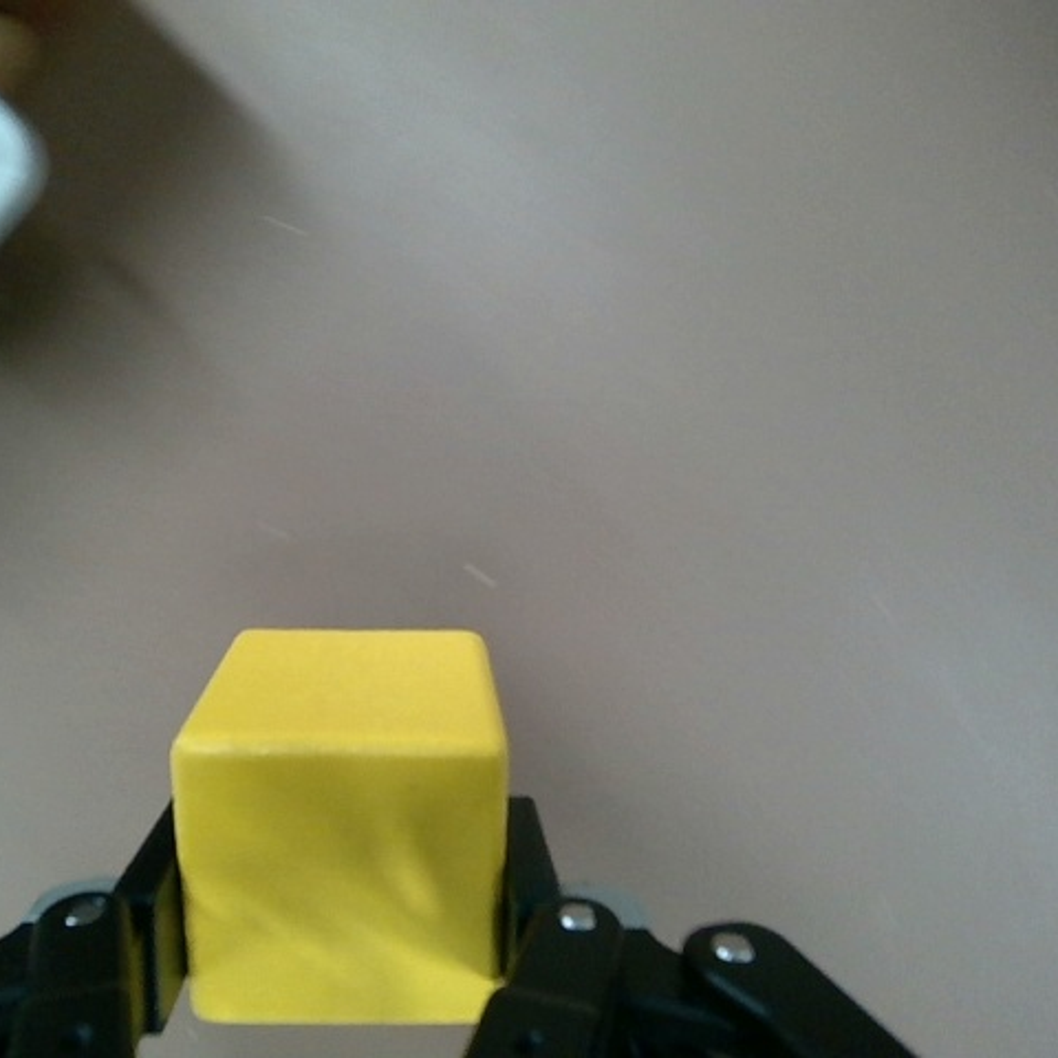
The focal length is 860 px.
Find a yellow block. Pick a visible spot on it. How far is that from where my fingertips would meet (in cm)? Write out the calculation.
Where the fingertips would meet: pixel (359, 843), depth ≈ 16.4 cm
Yellow block: pixel (338, 759), depth ≈ 12.3 cm
Forward = object depth - fingertip depth = 12.3 - 16.4 = -4.1 cm
Right of the fingertips ≈ 0.0 cm
Down from the fingertips ≈ -2.7 cm
Straight-line distance = sqrt(forward^2 + right^2 + down^2) = sqrt((-4.1)^2 + 0.0^2 + (-2.7)^2) = 4.9 cm
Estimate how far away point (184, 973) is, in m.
0.13
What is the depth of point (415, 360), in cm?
40.3
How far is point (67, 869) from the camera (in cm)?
46.0
